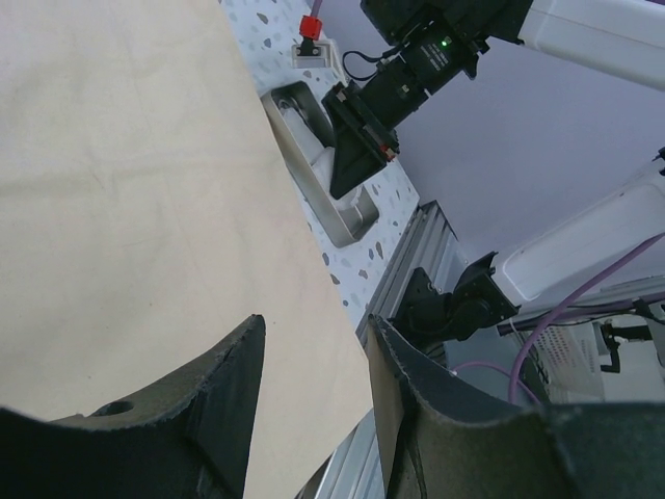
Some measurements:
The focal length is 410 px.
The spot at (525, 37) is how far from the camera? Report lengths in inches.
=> 14.0 in
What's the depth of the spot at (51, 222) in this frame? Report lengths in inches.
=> 10.1 in
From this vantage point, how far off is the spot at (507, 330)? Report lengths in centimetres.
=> 81.3 cm
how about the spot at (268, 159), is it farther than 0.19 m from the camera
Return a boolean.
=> true
